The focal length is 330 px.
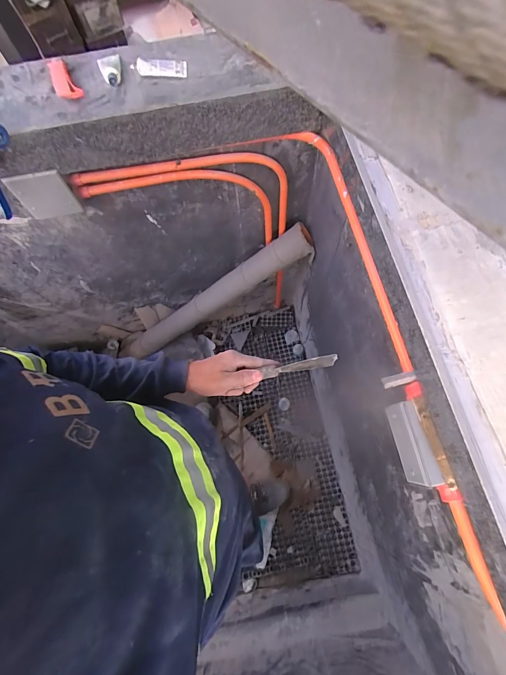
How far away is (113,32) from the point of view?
1.706m

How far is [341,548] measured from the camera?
1.311 metres

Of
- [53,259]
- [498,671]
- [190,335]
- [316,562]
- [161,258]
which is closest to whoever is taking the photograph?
[498,671]

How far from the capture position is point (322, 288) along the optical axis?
1.125 metres

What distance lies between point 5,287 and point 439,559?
1400mm

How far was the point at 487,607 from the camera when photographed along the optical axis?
0.463 meters

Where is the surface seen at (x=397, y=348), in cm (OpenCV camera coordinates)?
(23.6, 1.8, 53.2)

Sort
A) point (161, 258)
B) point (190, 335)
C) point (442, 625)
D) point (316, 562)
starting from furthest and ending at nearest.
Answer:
point (190, 335) > point (316, 562) > point (161, 258) > point (442, 625)

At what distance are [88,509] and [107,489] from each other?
0.024 m

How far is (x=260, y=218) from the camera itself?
3.488 feet

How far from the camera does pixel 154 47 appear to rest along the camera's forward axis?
2.274ft

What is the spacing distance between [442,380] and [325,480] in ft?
3.646

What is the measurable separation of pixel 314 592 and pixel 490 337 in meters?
1.183

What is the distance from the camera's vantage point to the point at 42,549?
6.99 inches

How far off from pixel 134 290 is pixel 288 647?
131.2cm

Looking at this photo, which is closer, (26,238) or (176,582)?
(176,582)

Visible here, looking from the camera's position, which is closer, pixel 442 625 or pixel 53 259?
pixel 442 625

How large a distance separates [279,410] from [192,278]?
2.394 ft

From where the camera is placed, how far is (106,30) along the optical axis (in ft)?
5.313

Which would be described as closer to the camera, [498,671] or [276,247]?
[498,671]

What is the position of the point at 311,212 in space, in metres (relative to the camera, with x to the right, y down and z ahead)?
(0.191, -0.409, 1.071)

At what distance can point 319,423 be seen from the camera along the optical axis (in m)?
1.488

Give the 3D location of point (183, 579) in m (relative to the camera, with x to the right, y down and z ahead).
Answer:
(-0.050, 0.175, 0.237)
